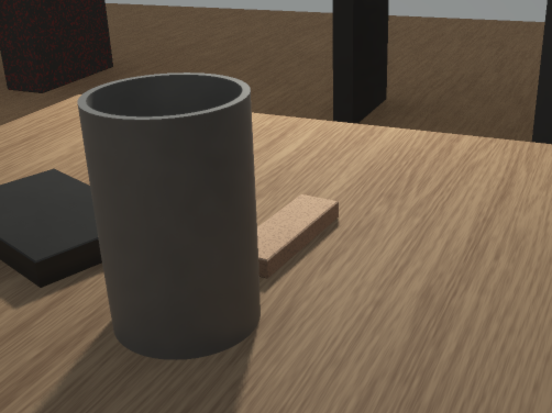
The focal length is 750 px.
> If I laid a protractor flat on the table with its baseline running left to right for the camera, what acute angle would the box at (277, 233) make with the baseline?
60 degrees.
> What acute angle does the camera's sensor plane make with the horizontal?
66 degrees.
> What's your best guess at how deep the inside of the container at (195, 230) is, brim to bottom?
11.6 centimetres.
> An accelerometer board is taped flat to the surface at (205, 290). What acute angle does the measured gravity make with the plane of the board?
1 degree.
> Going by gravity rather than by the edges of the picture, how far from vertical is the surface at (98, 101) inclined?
0 degrees.
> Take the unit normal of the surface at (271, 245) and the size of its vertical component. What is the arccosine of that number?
0 degrees.
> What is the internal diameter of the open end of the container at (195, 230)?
7.0 centimetres.
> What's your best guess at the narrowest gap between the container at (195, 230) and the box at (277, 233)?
1.4 centimetres.
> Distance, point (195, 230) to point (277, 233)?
12.3 centimetres.
